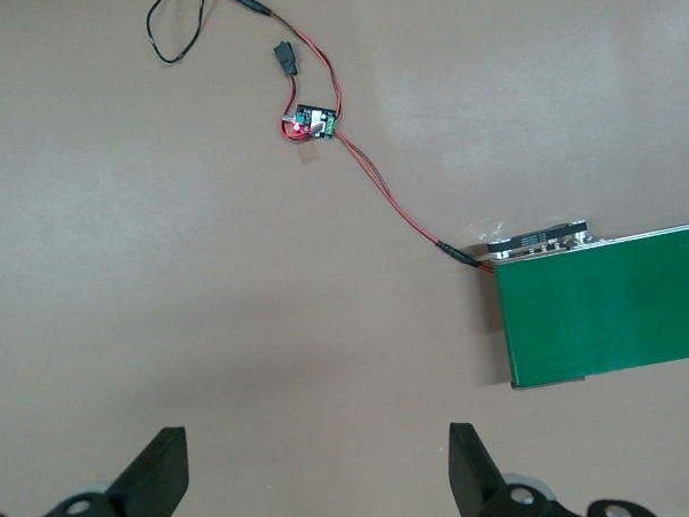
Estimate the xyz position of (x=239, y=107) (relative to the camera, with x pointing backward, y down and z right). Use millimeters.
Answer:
(-562, -190, -132)

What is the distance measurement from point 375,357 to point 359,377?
0.036 m

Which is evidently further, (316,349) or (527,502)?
(316,349)

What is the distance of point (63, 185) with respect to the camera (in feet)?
1.931

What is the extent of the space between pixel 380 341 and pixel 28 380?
1.648ft

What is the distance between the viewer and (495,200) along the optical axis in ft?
1.827

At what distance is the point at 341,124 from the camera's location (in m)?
0.557

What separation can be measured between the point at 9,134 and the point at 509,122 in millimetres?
642

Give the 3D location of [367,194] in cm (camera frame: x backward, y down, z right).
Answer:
(-56.6, -8.1, 2.9)

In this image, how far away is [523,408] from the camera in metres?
0.588

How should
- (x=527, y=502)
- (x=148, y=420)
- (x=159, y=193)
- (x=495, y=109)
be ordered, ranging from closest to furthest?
(x=527, y=502) → (x=495, y=109) → (x=159, y=193) → (x=148, y=420)

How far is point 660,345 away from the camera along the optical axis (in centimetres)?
49.2

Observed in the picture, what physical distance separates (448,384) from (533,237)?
8.81 inches

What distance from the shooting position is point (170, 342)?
1.992 ft

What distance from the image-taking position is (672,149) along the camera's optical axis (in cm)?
53.5

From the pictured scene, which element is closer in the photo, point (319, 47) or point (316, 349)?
point (319, 47)

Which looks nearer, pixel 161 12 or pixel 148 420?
pixel 161 12

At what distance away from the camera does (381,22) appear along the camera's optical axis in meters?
0.540

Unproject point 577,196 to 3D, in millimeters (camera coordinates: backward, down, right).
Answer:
(-549, -77, 290)

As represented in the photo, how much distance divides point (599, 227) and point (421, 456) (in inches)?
15.05

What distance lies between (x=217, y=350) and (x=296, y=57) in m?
0.393

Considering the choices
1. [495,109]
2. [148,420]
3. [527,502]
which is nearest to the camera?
[527,502]

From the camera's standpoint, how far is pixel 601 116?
1.758 feet
